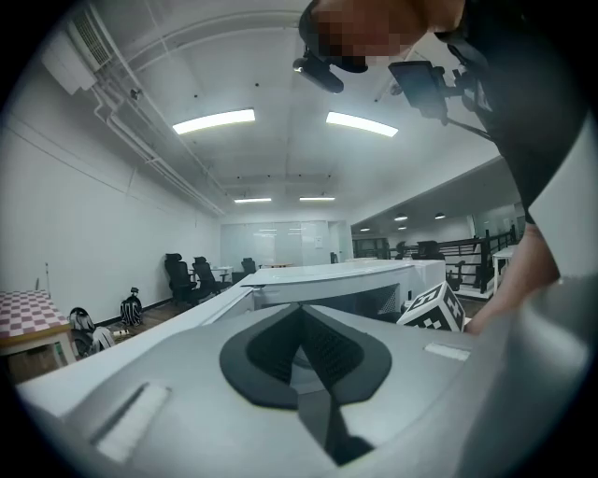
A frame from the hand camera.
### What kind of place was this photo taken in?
A large indoor workspace

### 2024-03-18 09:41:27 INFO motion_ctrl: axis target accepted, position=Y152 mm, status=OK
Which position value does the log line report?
Y152 mm

### The surface at (356, 221) — depth? I need it in feet. Leave out the unit.
18.8

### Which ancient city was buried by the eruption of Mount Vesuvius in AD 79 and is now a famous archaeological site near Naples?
Pompeii

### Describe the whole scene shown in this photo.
A wide fisheye view looks past a pair of dark gripper fingers into a large white-walled room with bright ceiling lights. A person in dark clothing leans in from the right, near a cube with black-and-white markings. Black office chairs and a table with a checkered top are visible in the background on the left.

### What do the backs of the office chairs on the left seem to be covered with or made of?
Black fabric or mesh

### Report the depth value at the point near (336, 280). I need it in feet. Leave out the unit.
0.8

